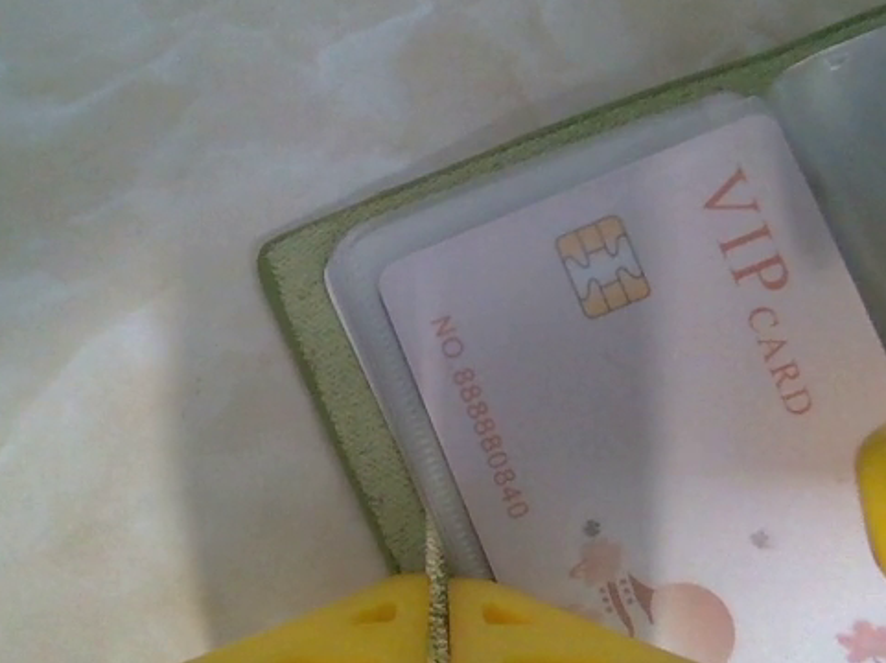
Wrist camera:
<question>Which way should the gripper move sideways to get away from the card holder near x=321, y=345, left or right?</question>
<answer>right</answer>
<question>If the card holder near x=321, y=345 were picked up and set down at the white VIP card near x=651, y=435, which way would it have moved across the image: left or right?</question>
<answer>right</answer>
